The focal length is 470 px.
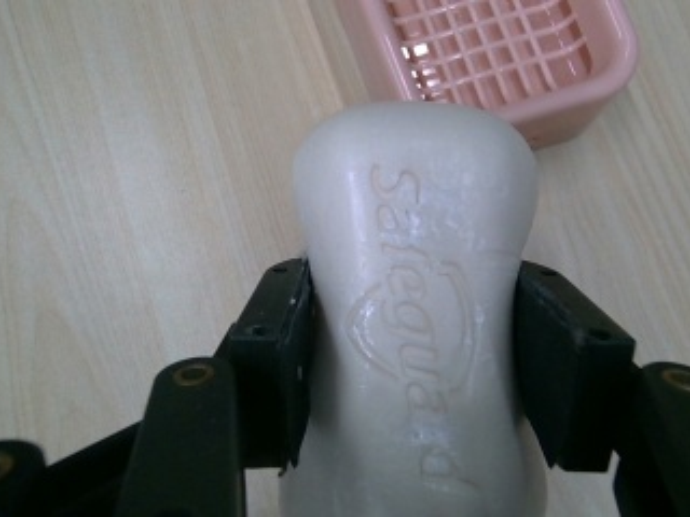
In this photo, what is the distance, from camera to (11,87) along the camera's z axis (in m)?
0.19

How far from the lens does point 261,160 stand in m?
0.18

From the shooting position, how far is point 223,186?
17.9 centimetres

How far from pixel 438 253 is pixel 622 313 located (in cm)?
13.5

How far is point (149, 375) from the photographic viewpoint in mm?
169

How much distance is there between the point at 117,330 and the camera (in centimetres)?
17.1

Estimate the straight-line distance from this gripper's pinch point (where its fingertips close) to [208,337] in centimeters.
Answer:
8.8

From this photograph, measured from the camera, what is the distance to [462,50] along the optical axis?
6.80 inches

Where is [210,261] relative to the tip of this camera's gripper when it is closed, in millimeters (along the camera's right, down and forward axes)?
(-62, -5, 62)

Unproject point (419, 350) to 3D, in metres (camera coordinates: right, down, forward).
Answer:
(0.011, 0.014, 0.070)

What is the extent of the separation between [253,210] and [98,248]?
0.06m

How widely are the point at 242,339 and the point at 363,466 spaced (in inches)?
1.02

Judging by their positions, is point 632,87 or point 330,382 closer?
point 330,382

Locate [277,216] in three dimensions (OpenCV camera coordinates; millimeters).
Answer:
(-25, -16, 177)

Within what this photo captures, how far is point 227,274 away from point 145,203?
42mm

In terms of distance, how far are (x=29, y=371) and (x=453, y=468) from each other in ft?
0.54

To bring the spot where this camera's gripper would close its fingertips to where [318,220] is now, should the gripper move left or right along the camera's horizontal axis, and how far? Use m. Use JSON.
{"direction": "left", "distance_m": 0.017}

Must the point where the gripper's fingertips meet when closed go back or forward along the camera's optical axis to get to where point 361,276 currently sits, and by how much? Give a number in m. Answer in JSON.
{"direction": "back", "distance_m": 0.040}

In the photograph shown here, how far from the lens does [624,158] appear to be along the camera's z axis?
0.589 ft

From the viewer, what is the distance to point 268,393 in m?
0.07

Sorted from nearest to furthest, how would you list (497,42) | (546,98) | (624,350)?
(624,350) → (546,98) → (497,42)

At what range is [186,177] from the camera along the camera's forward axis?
17.9 cm

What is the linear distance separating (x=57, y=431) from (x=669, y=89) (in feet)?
0.87

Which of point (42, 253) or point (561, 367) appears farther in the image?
point (42, 253)

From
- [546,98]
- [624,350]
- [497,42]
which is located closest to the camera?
[624,350]

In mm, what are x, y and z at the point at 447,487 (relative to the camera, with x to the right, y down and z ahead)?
(15, 33, 66)

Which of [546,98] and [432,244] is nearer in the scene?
[432,244]
